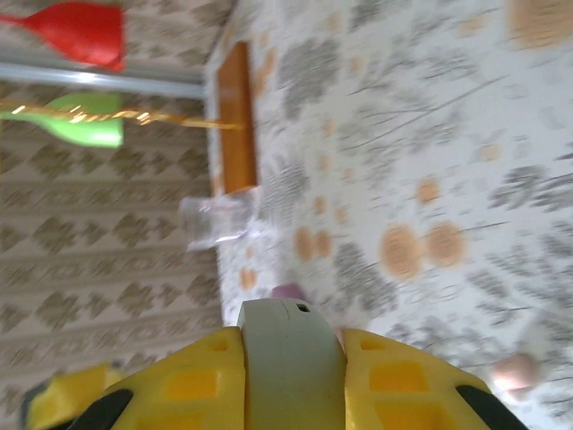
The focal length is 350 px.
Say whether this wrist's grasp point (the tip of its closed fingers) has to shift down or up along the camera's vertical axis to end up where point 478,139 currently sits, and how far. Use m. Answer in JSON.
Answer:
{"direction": "up", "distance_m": 0.080}

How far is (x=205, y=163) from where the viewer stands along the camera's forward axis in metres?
0.804

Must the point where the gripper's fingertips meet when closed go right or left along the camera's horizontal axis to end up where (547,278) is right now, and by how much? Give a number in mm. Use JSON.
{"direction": "right", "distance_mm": 130}

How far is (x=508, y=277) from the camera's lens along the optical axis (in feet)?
0.633

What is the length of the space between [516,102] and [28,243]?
2.508 ft

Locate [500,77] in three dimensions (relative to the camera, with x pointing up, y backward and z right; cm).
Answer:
(7.6, -19.1, 11.7)

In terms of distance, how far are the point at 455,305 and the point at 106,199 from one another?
684mm

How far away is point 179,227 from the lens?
76.3 centimetres

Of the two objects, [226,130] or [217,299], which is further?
[217,299]

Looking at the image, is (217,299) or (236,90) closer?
(236,90)

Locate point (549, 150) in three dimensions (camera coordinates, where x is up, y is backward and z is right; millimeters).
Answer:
(32, -172, 129)

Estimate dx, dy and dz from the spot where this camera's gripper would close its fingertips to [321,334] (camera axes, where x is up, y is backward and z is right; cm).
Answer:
(0.4, 0.0, 0.8)

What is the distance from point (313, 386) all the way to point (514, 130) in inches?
6.99

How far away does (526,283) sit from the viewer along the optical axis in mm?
185

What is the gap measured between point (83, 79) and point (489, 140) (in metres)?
0.762

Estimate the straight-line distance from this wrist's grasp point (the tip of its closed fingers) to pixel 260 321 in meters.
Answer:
0.012

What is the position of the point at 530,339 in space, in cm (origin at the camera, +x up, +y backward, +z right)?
(-6.6, -18.5, 12.9)

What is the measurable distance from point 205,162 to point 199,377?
77.0 cm

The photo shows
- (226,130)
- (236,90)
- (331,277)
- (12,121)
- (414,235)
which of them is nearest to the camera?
(414,235)

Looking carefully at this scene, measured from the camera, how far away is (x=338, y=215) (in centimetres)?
33.4

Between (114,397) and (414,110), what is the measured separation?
24.3 centimetres

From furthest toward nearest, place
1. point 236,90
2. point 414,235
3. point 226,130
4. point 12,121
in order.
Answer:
point 12,121 → point 226,130 → point 236,90 → point 414,235

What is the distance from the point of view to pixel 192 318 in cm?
75.4

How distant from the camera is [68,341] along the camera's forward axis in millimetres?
650

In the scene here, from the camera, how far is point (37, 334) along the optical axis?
63.0 cm

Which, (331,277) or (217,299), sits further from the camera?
(217,299)

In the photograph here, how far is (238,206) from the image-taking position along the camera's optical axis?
0.558 metres
